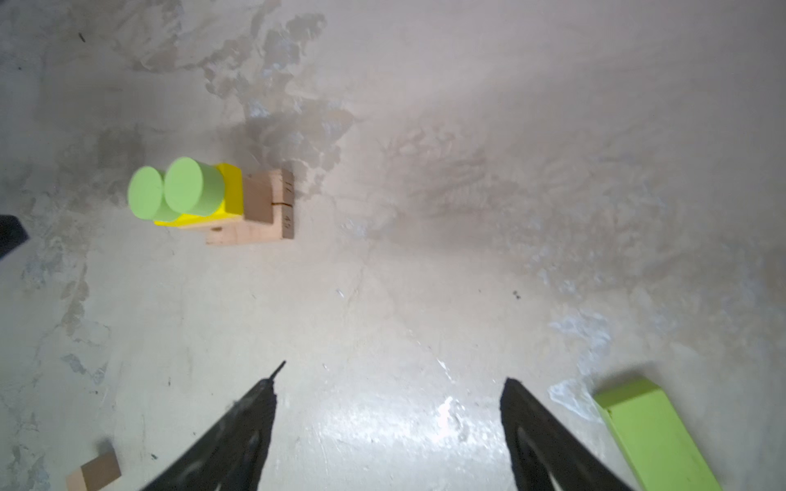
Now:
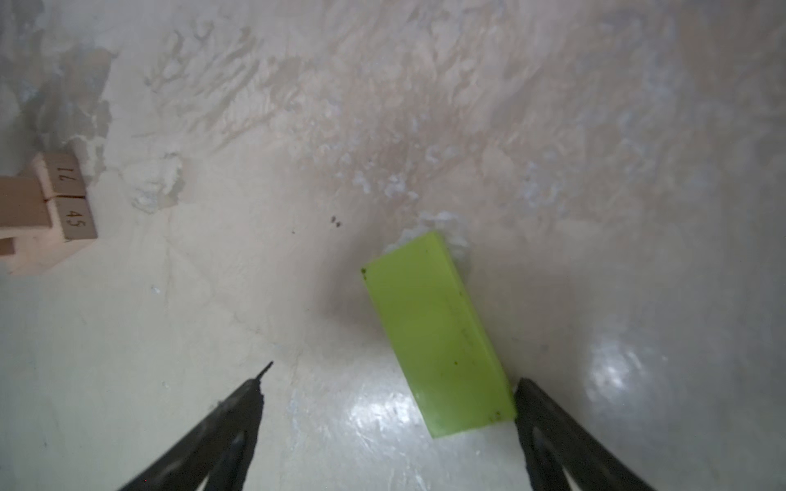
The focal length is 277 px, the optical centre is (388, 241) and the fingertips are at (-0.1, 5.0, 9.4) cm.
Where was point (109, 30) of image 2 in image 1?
[358, 102]
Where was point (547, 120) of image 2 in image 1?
[679, 283]
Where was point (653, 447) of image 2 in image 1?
out of view
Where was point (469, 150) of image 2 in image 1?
[625, 283]
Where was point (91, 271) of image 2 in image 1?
[276, 261]
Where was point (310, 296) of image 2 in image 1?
[481, 337]
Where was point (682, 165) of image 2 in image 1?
[752, 335]
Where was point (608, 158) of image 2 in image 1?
[711, 317]
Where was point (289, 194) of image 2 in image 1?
[484, 265]
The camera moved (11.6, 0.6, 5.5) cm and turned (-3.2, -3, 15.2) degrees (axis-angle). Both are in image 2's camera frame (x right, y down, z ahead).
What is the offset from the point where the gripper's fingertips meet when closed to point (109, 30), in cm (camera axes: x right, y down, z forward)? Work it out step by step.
Same point in image 1: (358, 102)
Lens distortion: small
Corrected for the turn = (358, 102) rotated by (3.2, 3, -15.2) degrees = (334, 95)
Disparity in x = 334 − 109 = 225 px
Pixels from centre = 334 − 388 = -54 px
Depth = (focal length × move right − pixels from centre × move ahead) ÷ disparity = (277 × 11.6 − (-54) × 5.5) ÷ 225 = (3213.2 − (-297)) ÷ 225 = 3510.2 ÷ 225 = 15.6 cm
Right of the camera ≈ -15.7 cm
Down from the camera ≈ -11.2 cm
From the fingertips = (right, down, depth) − fingertips = (-15.7, -11.2, 15.6) − (-0.1, 5.0, 9.4) = (-15.6, -16.2, 6.2) cm
Would the fingertips close on that exact spot? no
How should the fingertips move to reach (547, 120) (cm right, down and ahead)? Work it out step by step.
Same point in image 1: (679, 283)
Lens distortion: small
Corrected for the turn = (679, 283) rotated by (3.2, 3, -15.2) degrees = (710, 185)
Disparity in x = 710 − 547 = 163 px
Pixels from centre = 710 − 388 = 322 px
Depth = (focal length × move right − pixels from centre × move ahead) ÷ disparity = (277 × 11.6 − 322 × 5.5) ÷ 163 = (3213.2 − 1771) ÷ 163 = 1442.2 ÷ 163 = 8.8 cm
Right of the camera ≈ 5.1 cm
Down from the camera ≈ -3.6 cm
From the fingertips = (right, down, depth) − fingertips = (5.1, -3.6, 8.8) − (-0.1, 5.0, 9.4) = (5.2, -8.6, -0.6) cm
Would the fingertips close on that exact spot? no
